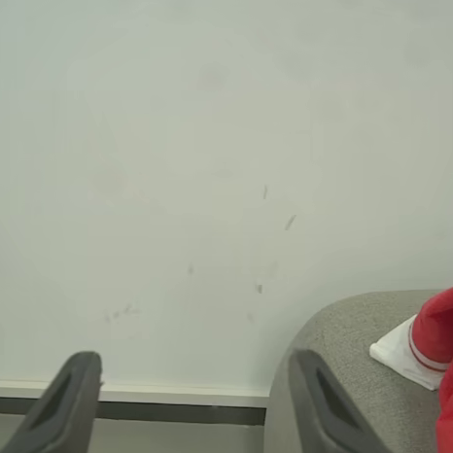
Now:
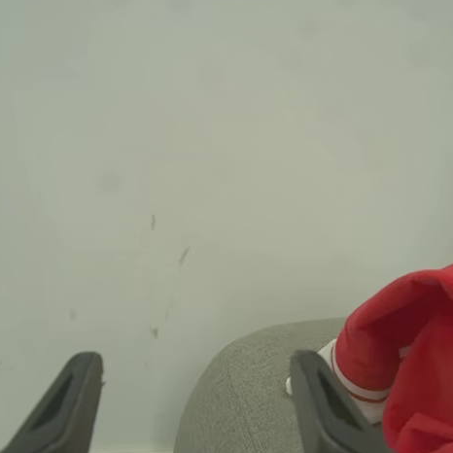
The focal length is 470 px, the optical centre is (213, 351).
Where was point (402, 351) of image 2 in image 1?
out of view
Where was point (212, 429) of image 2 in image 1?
hidden
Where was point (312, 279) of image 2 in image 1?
[410, 247]
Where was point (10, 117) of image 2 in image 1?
[150, 103]
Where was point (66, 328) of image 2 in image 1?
[185, 282]
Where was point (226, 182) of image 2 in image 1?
[335, 157]
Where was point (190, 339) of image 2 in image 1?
[290, 296]
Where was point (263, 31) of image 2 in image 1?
[381, 17]
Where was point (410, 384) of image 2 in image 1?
out of view
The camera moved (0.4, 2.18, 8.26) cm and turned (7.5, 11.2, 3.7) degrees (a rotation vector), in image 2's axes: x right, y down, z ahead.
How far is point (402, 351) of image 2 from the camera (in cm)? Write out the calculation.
Same point in image 1: out of view, so can't triangulate
Estimated depth ≈ 23.2 cm
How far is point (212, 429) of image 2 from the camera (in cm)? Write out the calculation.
Same point in image 1: hidden, so can't triangulate
Estimated depth ≈ 34.1 cm
